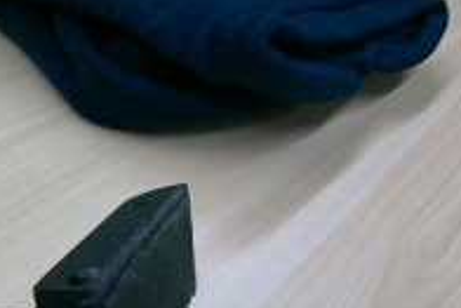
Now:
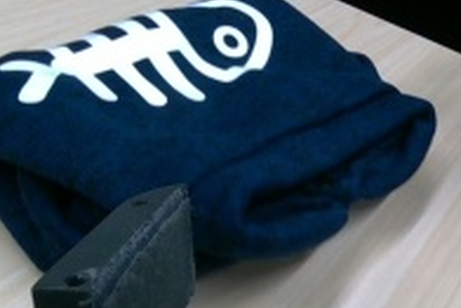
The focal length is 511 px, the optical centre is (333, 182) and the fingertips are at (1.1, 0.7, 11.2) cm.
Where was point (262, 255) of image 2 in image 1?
[284, 84]
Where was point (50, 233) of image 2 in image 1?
[85, 65]
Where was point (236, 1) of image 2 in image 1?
out of view
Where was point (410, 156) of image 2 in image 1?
[422, 42]
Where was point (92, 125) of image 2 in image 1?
out of view
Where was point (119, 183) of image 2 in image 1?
[153, 13]
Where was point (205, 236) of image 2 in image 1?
[231, 58]
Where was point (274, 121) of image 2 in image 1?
out of view
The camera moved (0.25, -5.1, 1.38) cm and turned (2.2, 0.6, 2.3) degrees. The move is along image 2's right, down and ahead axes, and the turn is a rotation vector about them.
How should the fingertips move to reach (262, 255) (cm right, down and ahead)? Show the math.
Match in image 1: (284, 84)
Lens distortion: small
Without the rotation = (284, 84) rotated by (-2.2, -0.6, -2.3) degrees = (275, 106)
Disparity in y = 106 − 255 = -149 px
Pixels from centre = 106 − 182 = -76 px
Depth = (focal length × move down − pixels from centre × move ahead) / disparity = (511 × (-5.1) − (-76) × 1.38) / (-149) = (-2606.1 − (-104.88)) / (-149) = -2501.22 / (-149) = 16.8 cm
Right of the camera = (x − centre x) × depth / focal length = (262 − 333) × 16.8 / 511 = -2.3 cm
Down from the camera = (y − centre y) × depth / focal length = (255 − 182) × 16.8 / 511 = 2.4 cm
Offset = (right, down, depth) − fingertips = (-2.3, 2.4, 16.8) − (1.1, 0.7, 11.2) = (-3.4, 1.7, 5.6) cm
Would the fingertips close on that exact spot? no
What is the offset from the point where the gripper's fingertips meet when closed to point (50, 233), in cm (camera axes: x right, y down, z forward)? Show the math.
Match in image 1: (85, 65)
Lens distortion: small
Without the rotation = (85, 65) rotated by (-2.2, -0.6, -2.3) degrees = (76, 95)
Disparity in y = 95 − 233 = -138 px
Pixels from centre = 95 − 182 = -87 px
Depth = (focal length × move down − pixels from centre × move ahead) / disparity = (511 × (-5.1) − (-87) × 1.38) / (-138) = (-2606.1 − (-120.06)) / (-138) = -2486.04 / (-138) = 18.0 cm
Right of the camera = (x − centre x) × depth / focal length = (50 − 333) × 18.0 / 511 = -10.0 cm
Down from the camera = (y − centre y) × depth / focal length = (233 − 182) × 18.0 / 511 = 1.8 cm
Offset = (right, down, depth) − fingertips = (-10.0, 1.8, 18.0) − (1.1, 0.7, 11.2) = (-11.1, 1.1, 6.8) cm
Would the fingertips close on that exact spot? no
